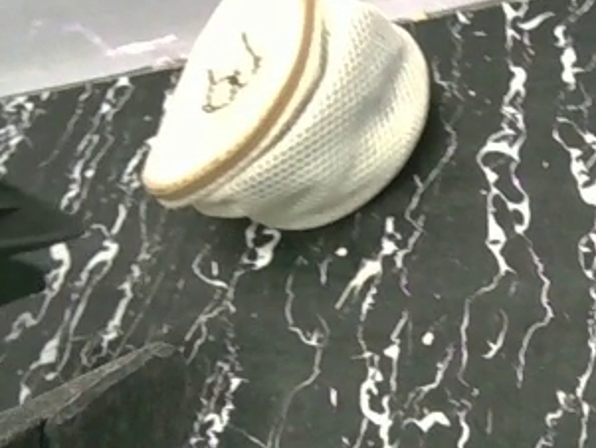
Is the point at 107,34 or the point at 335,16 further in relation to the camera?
the point at 107,34

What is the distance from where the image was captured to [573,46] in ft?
1.715

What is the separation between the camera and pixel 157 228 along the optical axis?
2.024ft

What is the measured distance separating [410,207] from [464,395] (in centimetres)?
13.3

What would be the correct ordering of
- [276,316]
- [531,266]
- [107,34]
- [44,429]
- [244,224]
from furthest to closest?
[107,34] → [244,224] → [276,316] → [531,266] → [44,429]

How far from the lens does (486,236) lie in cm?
47.1

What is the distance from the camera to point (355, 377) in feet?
1.516

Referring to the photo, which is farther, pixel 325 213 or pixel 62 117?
pixel 62 117

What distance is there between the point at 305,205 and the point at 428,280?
0.286 ft

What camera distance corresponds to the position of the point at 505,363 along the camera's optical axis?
41.9 cm

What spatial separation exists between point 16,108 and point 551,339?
1.815 feet

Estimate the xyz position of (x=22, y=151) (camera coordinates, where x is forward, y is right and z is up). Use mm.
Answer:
(756, -216, 57)

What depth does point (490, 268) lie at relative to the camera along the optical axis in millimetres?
457

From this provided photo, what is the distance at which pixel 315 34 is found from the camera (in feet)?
1.611

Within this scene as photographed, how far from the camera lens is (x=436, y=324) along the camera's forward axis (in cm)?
45.4

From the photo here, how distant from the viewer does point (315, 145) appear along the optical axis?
486 mm

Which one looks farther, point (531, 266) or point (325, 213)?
point (325, 213)

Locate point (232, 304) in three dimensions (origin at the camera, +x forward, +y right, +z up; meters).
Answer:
(0.540, -0.037, -0.049)

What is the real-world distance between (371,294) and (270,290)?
7.0 cm

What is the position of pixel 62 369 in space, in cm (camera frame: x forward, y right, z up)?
(58.1, -14.5, -9.3)

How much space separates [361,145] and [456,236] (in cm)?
7.6

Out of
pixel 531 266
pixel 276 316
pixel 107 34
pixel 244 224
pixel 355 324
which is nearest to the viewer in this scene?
pixel 531 266

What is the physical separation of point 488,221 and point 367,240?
0.076 meters
